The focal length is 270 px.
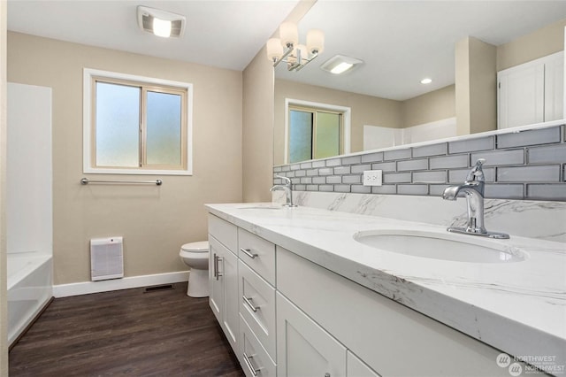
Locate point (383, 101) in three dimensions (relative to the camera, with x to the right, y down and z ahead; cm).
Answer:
(51, -44, 135)

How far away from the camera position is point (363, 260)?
534 millimetres

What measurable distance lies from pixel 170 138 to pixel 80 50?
1.04m

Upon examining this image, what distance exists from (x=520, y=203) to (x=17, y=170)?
10.5 ft

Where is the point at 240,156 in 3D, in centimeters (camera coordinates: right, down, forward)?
(-49, -37, 304)

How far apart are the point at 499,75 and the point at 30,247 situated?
10.6 ft

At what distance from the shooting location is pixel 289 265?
814mm

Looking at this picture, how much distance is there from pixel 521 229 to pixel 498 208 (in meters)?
0.08

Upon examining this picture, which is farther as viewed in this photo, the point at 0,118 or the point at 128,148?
the point at 128,148

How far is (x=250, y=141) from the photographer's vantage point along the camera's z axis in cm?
283

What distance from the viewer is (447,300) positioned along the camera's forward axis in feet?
1.21

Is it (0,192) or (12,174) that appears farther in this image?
(12,174)

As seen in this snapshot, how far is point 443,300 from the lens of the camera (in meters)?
0.37

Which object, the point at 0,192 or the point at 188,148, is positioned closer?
the point at 0,192

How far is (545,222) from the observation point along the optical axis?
0.73 m

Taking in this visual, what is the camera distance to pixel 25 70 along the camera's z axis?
2.23m

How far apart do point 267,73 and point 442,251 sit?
2.11 metres

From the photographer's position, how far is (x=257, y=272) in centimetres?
106

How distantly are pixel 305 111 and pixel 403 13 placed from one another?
87 cm

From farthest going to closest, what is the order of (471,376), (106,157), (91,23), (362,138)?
(106,157) → (91,23) → (362,138) → (471,376)

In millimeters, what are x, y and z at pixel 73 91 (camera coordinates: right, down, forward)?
(-1866, -864, 2375)

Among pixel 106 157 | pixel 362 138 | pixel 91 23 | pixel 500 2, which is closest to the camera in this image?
pixel 500 2

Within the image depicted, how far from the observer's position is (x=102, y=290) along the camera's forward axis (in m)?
2.45
